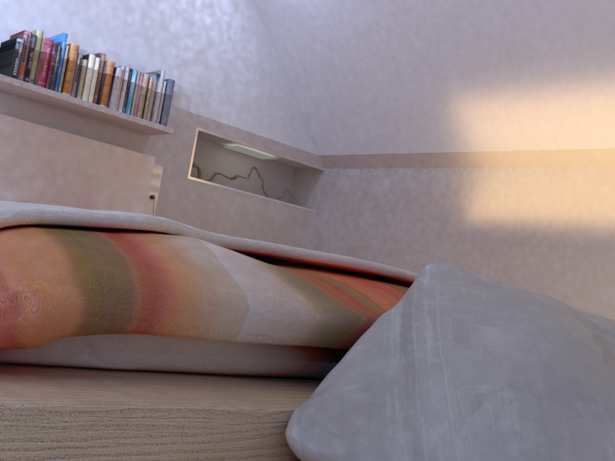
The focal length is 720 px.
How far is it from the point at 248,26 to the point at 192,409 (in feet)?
13.1

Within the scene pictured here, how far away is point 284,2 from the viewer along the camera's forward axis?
13.7 feet

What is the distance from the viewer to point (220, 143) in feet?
14.8

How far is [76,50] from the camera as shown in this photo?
11.1 feet

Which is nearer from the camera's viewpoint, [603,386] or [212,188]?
[603,386]

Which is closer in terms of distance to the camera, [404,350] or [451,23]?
[404,350]

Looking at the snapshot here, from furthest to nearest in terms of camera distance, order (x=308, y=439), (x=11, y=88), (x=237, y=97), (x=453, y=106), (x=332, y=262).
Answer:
1. (x=237, y=97)
2. (x=453, y=106)
3. (x=11, y=88)
4. (x=332, y=262)
5. (x=308, y=439)

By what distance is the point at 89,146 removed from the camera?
358cm

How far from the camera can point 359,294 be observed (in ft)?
2.85

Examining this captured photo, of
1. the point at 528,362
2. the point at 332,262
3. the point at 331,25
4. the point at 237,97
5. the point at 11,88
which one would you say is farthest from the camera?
the point at 237,97

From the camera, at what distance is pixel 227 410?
600 millimetres

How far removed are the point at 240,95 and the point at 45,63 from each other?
1.28 metres

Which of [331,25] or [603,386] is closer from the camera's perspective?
[603,386]

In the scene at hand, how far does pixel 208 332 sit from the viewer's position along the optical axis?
2.26ft

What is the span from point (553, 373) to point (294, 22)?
3807 mm

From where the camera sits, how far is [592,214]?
11.2 feet

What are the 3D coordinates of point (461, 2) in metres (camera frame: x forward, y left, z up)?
(3.41, -0.71, 1.06)

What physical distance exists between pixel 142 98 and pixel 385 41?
1299 mm

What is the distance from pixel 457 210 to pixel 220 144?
1.55 m

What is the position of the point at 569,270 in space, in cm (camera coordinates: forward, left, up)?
(343, -124, -19)

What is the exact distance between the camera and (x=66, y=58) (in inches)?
133

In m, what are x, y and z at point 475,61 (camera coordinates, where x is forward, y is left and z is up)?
(3.54, -0.81, 0.82)

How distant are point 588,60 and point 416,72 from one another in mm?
928
